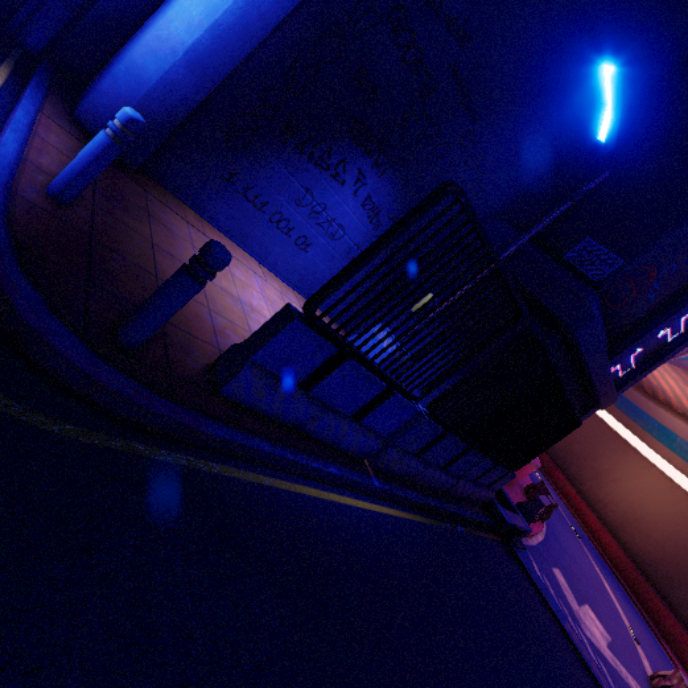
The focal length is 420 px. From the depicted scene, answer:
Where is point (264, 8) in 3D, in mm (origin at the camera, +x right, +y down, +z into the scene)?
(-993, -4230, 5084)

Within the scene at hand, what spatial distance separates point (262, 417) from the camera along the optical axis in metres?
4.28

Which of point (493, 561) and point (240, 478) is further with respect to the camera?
point (493, 561)

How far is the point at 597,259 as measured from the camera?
7832mm

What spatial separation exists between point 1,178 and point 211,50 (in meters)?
3.16

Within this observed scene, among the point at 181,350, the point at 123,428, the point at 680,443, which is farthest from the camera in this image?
the point at 680,443

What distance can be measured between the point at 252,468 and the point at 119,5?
687cm

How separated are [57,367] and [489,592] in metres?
6.87

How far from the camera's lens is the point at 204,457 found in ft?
11.6

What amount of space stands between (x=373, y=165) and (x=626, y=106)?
6.09 m

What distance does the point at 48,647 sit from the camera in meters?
1.96

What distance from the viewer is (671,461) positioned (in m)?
33.4

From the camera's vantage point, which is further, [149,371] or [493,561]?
[493,561]

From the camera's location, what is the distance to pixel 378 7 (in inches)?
227

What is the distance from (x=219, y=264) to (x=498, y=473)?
7513mm

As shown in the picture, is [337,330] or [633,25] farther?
[633,25]

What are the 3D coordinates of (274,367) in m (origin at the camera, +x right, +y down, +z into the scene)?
(-0.65, 0.21, 4.05)

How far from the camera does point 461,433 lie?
6.49 m

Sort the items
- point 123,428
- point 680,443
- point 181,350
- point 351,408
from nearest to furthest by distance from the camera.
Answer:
1. point 123,428
2. point 181,350
3. point 351,408
4. point 680,443

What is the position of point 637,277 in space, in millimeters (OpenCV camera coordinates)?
(5644, -1287, 7850)

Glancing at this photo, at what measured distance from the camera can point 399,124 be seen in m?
7.12

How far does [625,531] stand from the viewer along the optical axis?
3243 centimetres

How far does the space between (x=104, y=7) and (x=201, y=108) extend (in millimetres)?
2109
